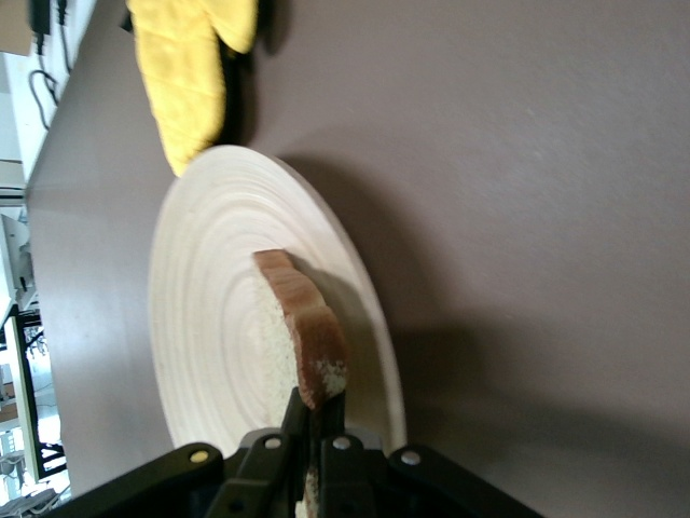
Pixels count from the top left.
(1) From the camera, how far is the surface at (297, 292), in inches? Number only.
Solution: 7.1
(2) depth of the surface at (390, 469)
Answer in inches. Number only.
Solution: 4.3
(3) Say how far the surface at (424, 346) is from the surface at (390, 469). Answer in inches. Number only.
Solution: 4.5
